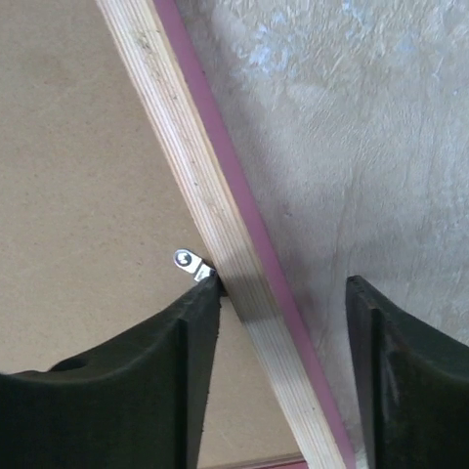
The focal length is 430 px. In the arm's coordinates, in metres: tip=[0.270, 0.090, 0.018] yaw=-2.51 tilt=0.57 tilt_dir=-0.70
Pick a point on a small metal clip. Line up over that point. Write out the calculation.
Small metal clip: at (191, 263)
Going straight down, the gripper lands at: (281, 284)
Gap right in the picture ≈ -0.036 m
Gap up in the picture ≈ 0.004 m
Picture right, in the arm's axes = (cos(yaw), sin(yaw)) = (cos(-2.51), sin(-2.51)) = (-0.807, -0.590)
Picture up, in the arm's axes = (-sin(yaw), cos(yaw)) = (0.590, -0.807)
Move = gap right × picture right + gap up × picture up = -0.036 × (-0.807, -0.590) + 0.004 × (0.590, -0.807) = (0.031, 0.018) m
Goal = tip + move = (0.270, 0.090) + (0.031, 0.018) = (0.301, 0.108) m
Length of the move = √(0.031² + 0.018²) = 0.036 m
Lined up before moving (within 0.02 m)? 0.036 ≥ 0.02, so no
